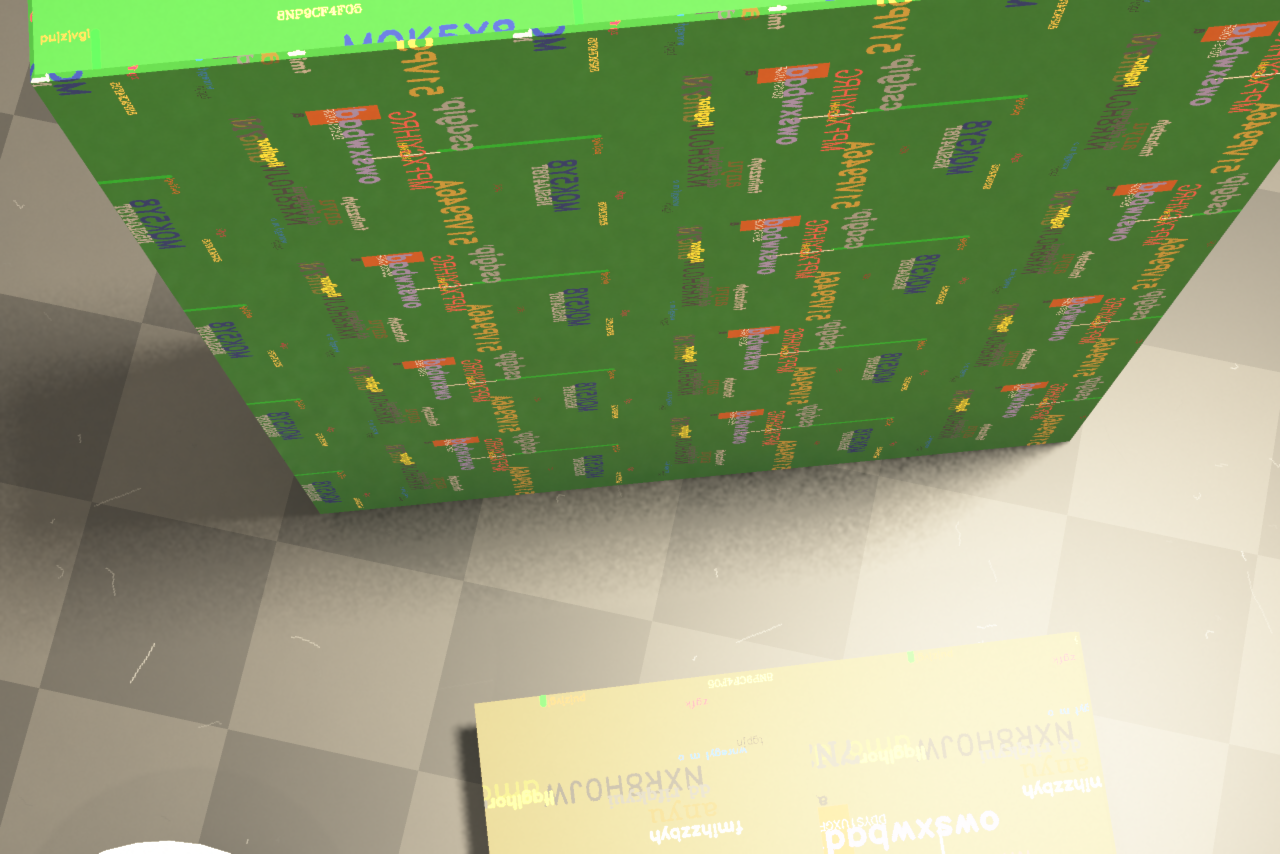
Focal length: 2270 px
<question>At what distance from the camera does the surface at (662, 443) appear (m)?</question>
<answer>about 0.543 m</answer>
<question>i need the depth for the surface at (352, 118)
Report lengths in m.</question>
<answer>about 0.332 m</answer>
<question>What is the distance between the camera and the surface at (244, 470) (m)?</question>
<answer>about 0.584 m</answer>
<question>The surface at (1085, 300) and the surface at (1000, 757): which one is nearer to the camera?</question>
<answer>the surface at (1085, 300)</answer>
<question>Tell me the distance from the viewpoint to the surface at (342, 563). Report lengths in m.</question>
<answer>about 0.578 m</answer>
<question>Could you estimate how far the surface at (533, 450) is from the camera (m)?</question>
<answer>about 0.538 m</answer>
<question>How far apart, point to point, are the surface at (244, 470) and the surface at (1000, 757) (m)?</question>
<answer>about 0.204 m</answer>
